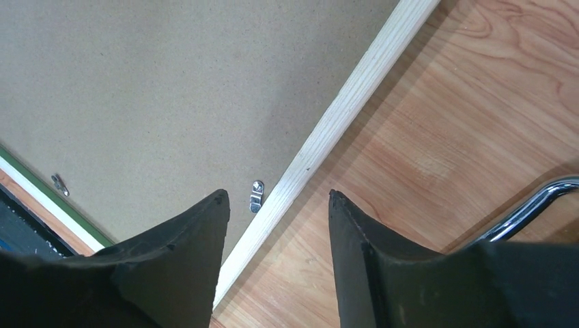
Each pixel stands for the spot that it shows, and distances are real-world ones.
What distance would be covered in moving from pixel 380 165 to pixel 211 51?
132 mm

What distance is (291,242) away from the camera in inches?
8.54

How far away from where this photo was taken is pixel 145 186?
0.247 metres

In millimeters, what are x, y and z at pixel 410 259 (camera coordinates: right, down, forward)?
(28, 22, 66)

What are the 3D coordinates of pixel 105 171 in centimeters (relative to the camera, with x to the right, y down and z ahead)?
(-16.0, 0.8, 25.7)

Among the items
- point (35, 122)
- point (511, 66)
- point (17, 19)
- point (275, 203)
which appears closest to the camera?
point (511, 66)

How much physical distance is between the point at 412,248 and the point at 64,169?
314mm

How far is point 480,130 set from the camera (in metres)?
0.155

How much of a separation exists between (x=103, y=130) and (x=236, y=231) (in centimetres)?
14.4

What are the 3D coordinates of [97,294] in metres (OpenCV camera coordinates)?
(-0.034, 0.024, 0.052)

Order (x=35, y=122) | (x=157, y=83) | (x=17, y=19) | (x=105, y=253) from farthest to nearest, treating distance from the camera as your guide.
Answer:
1. (x=35, y=122)
2. (x=17, y=19)
3. (x=157, y=83)
4. (x=105, y=253)

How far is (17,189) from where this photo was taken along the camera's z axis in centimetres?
32.2

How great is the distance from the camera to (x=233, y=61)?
0.623 feet

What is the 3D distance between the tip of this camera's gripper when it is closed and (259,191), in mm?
58

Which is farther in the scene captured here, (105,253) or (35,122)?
(35,122)

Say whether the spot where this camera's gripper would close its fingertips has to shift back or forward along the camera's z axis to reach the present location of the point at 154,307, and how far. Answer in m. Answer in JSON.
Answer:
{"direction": "back", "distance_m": 0.081}

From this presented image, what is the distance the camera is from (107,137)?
0.810 ft

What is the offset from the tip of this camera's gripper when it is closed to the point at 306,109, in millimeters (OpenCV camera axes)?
(18, -50, 32)

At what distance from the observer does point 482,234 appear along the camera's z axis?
16.8cm

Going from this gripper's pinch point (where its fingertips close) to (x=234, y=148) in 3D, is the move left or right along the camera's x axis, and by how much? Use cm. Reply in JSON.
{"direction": "left", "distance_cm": 3.1}

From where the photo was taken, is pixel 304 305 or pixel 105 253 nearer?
pixel 105 253

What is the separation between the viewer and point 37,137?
27.5 cm

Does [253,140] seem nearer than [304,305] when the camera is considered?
Yes

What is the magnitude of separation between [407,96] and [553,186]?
0.275 feet

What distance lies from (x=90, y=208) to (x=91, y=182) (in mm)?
29

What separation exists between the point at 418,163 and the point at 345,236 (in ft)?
0.306

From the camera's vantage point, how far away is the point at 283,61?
0.179 m
